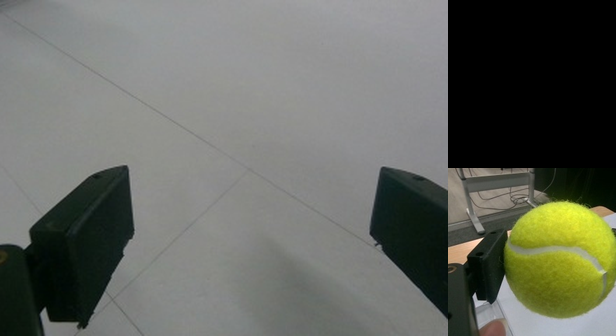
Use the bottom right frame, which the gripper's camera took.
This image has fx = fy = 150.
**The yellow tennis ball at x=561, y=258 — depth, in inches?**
Approximately 2.9 in.

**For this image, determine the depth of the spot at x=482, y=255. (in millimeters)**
82 mm.

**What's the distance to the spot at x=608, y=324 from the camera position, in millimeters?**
About 252 mm.

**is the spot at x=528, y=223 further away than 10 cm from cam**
No

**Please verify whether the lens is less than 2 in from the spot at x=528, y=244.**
No

